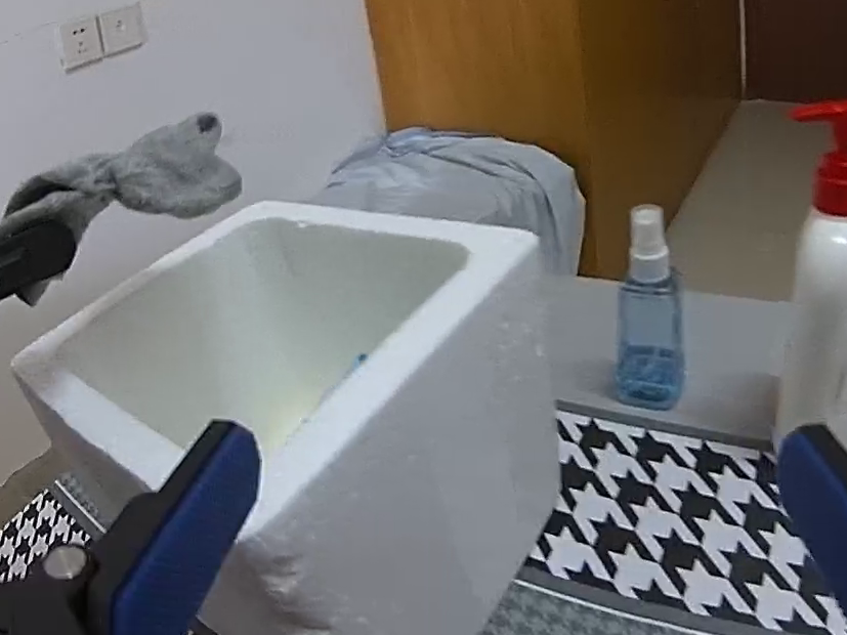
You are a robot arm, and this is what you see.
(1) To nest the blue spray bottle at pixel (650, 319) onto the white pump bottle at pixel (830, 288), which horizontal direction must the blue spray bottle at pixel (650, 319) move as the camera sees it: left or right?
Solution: Right
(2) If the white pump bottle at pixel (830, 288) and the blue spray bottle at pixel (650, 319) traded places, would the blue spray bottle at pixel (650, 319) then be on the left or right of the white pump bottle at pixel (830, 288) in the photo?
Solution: Right
